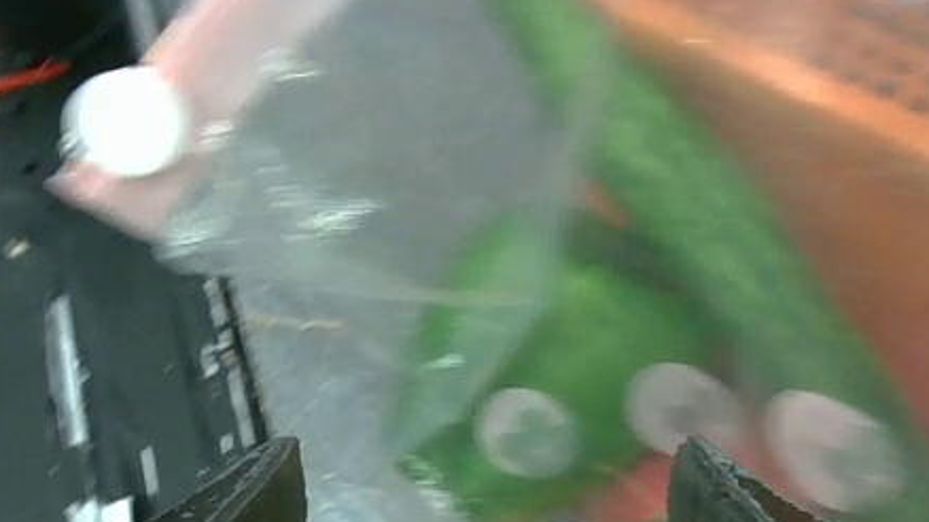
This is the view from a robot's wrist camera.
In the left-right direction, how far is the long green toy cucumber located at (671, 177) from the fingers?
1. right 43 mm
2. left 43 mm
1. right 43 mm
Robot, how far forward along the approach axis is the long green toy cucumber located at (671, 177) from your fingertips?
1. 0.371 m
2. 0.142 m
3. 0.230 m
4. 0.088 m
4. 0.088 m
